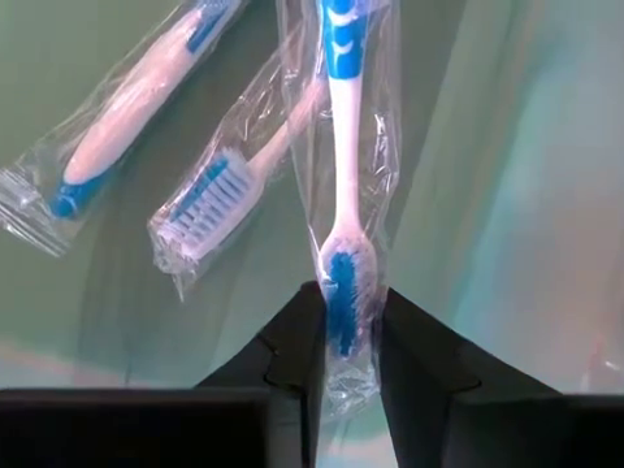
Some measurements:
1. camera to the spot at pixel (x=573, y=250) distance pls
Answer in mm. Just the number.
144
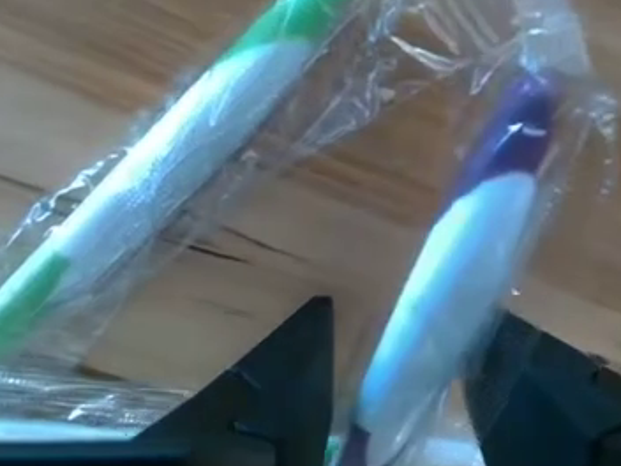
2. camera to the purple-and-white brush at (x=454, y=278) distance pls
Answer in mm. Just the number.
89
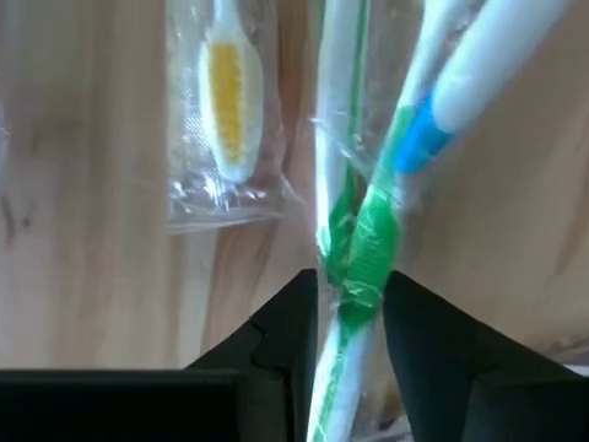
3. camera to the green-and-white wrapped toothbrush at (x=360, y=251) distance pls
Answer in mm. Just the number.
107
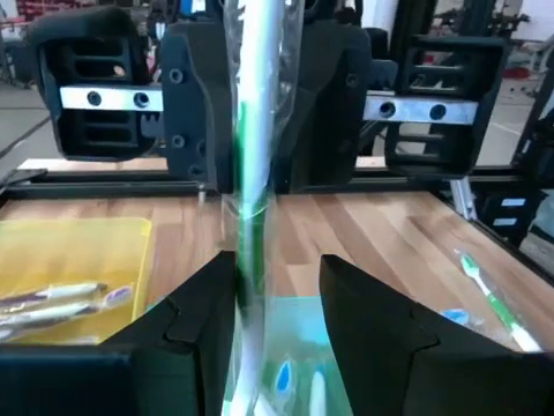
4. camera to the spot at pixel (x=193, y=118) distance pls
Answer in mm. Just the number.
144
